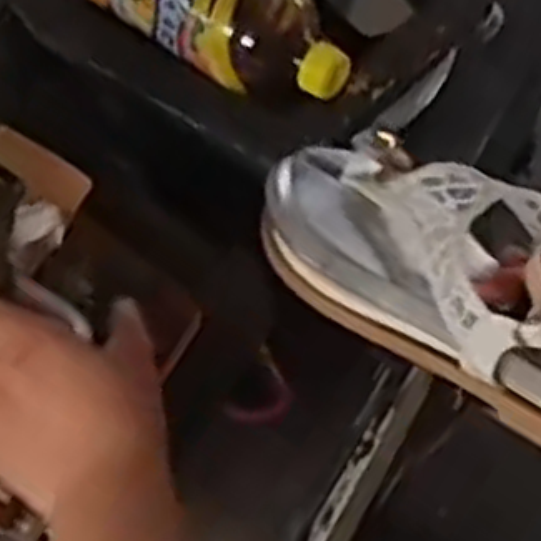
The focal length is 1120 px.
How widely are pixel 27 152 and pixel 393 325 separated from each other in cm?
26.6

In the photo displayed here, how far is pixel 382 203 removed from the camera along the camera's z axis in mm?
542

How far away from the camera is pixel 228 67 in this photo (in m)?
0.704

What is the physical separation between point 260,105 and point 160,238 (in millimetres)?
238

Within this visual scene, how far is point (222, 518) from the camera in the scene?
0.884 m

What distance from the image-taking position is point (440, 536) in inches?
56.38

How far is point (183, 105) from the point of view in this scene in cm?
71.1

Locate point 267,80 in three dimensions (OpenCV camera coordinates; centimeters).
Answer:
(-0.2, -11.8, 70.6)

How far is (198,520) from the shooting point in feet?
2.873

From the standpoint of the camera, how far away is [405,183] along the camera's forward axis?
53.9 cm

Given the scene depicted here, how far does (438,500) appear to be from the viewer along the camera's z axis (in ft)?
4.675

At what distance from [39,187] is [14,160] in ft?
0.069

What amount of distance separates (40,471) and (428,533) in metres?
0.996

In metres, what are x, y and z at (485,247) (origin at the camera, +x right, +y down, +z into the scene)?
(0.103, -0.011, 0.540)

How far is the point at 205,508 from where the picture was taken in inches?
34.67

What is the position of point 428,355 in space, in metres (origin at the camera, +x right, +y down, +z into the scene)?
(0.072, 0.039, 0.509)
